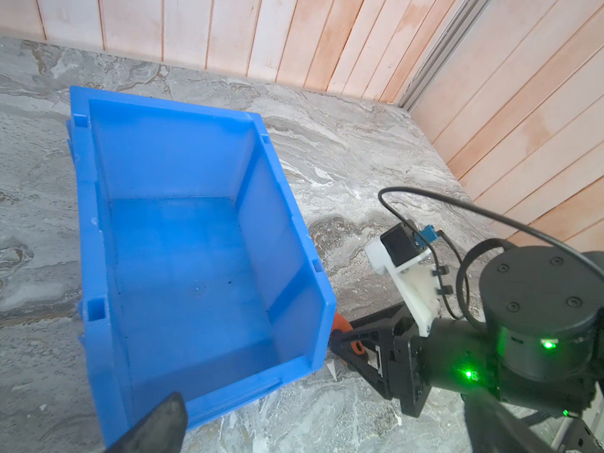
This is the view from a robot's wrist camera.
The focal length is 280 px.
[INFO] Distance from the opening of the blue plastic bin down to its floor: 10.8 centimeters
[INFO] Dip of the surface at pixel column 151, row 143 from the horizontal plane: 90 degrees
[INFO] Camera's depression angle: 48 degrees
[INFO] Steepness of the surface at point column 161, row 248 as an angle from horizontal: 1 degree
